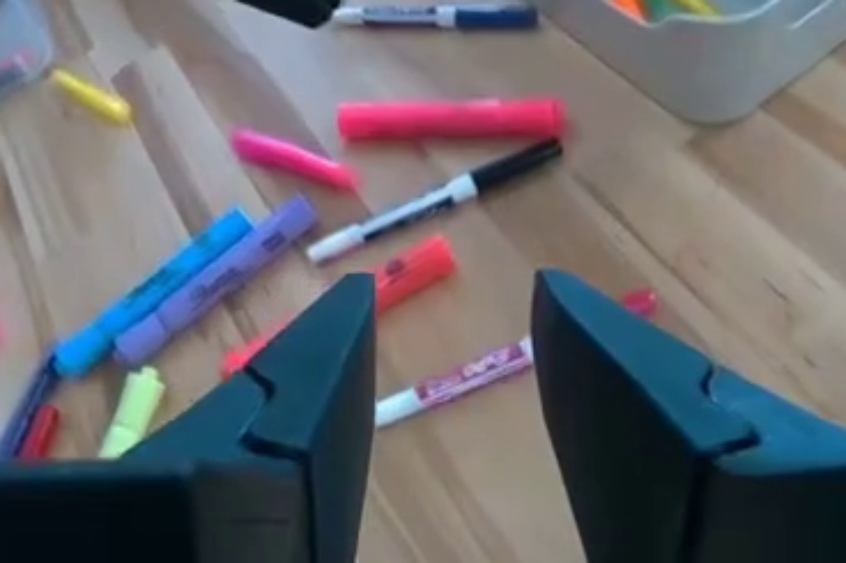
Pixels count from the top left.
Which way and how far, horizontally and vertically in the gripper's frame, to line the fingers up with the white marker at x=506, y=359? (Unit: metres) 0.039 m right, 0.132 m down
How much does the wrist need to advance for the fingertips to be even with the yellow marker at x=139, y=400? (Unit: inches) around 7.5 in
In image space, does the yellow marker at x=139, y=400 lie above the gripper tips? no
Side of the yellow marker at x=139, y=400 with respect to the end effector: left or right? left
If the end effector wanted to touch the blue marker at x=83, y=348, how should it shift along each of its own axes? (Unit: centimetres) 16.4 cm left, 15.5 cm down, 21.9 cm forward
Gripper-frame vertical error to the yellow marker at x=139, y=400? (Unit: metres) 0.165 m down
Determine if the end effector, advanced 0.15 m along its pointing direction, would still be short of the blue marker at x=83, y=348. yes
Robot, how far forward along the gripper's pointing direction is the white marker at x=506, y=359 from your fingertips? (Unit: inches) around 6.9 in
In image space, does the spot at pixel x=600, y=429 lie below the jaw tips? yes
